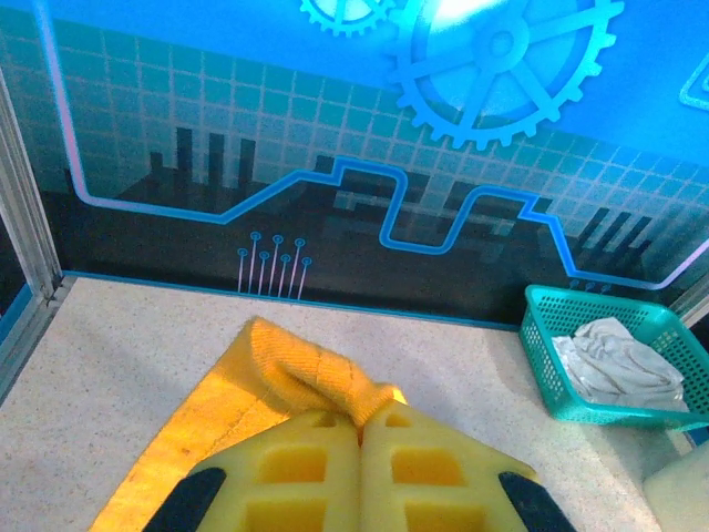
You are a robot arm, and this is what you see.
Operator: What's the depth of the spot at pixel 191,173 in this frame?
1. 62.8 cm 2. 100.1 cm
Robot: 1. 62.8 cm
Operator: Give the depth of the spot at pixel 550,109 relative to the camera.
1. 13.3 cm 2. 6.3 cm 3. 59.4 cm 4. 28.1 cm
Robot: 3. 59.4 cm
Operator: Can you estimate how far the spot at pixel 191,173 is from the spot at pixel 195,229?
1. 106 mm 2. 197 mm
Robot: 1. 106 mm
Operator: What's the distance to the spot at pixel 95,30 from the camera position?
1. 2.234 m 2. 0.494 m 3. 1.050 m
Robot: 2. 0.494 m
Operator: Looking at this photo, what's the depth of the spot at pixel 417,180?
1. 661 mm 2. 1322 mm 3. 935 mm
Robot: 1. 661 mm
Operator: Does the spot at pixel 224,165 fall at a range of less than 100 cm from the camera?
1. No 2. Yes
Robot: 2. Yes
